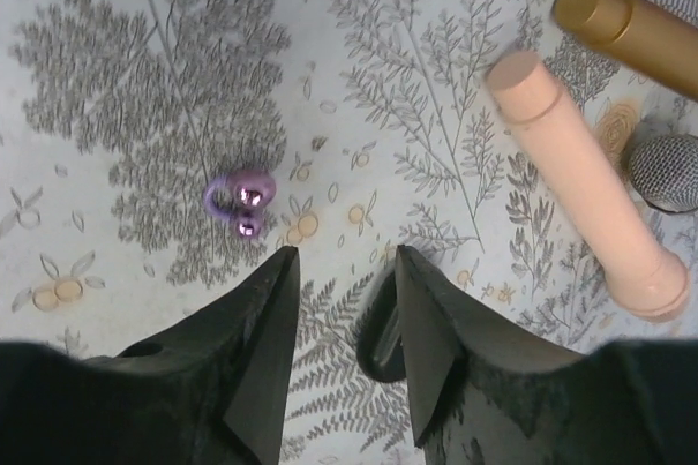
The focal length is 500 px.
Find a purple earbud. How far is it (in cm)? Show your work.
Position in the image: (252, 187)
Opposite edges: (206, 186), (262, 208)
Apparent size = √((262 − 206)² + (208 − 186)²) = 60 px
Physical size ≈ 2.4 cm
Depth = focal length × physical size / apparent size = 500 × 2.4 / 60 = 20.0 cm
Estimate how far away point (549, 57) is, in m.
0.25
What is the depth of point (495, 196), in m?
0.27
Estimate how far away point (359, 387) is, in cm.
27.7
